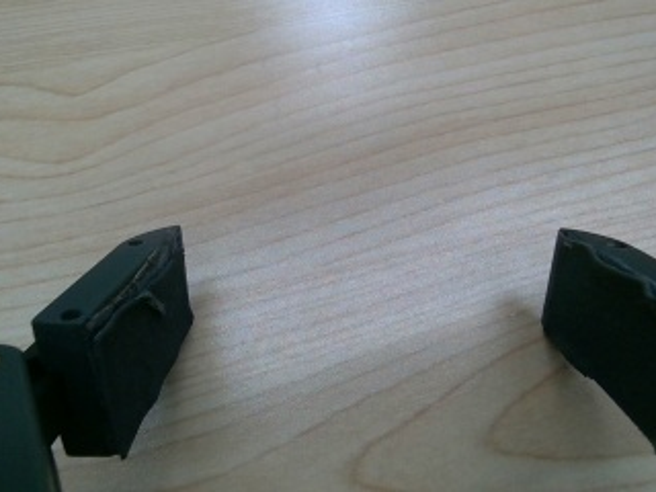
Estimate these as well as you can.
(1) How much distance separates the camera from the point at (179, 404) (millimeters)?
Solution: 94 mm
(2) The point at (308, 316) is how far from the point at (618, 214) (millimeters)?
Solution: 83 mm
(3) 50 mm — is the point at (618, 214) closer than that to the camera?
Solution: no
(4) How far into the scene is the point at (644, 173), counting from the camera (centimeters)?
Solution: 12.0 cm
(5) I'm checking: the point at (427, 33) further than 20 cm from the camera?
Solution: no
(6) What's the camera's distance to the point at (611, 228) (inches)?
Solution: 4.4 in
